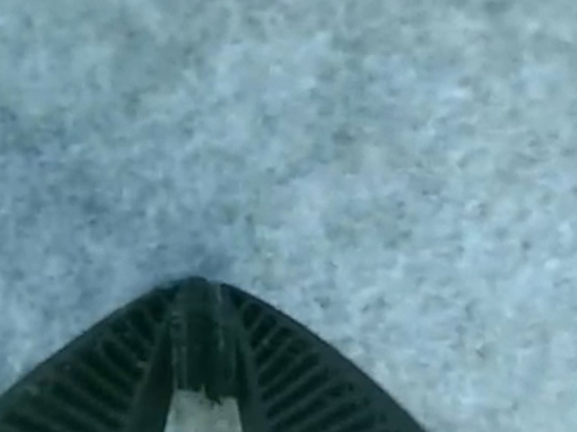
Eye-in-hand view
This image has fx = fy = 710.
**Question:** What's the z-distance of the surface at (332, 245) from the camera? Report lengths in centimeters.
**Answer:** 11.1 centimeters.

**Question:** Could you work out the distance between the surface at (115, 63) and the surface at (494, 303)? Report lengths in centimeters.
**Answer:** 6.9 centimeters.

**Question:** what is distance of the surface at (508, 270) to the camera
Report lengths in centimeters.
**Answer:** 11.3 centimeters.

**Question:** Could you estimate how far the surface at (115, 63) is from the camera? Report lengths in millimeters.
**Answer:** 103 millimeters.

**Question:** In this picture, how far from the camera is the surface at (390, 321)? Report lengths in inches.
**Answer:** 4.5 inches.

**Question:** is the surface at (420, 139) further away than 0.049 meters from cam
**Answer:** Yes.

